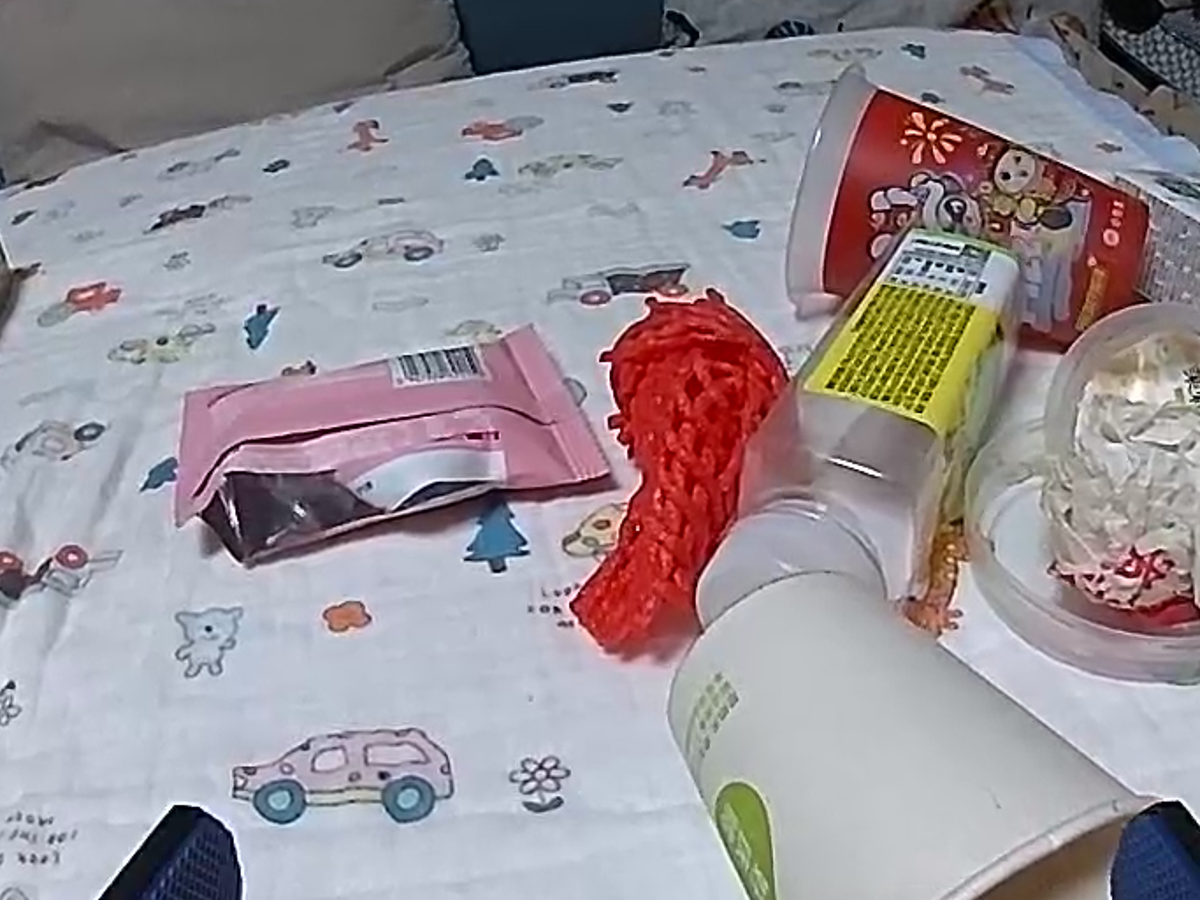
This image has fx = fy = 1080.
**After mirroring the image left-to-right, would the pink wrapper sit to the right or left of the white paper cup?**
right

**Would pulling the white paper cup toward the pink wrapper mean dragging it to the left in the image?**
yes

**If a depth image from this camera shows near things brighter, would the pink wrapper appear brighter than the white paper cup?**
no

**Suppose one were moved onto the camera's line of sight to the other, both keeping their distances. Which of the pink wrapper or the white paper cup would be blocked?**
the pink wrapper

**Calling sorted(objects, key=lambda o: o.y) on pixel coordinates with y pointing down, which is last, the pink wrapper or the white paper cup?**
the white paper cup

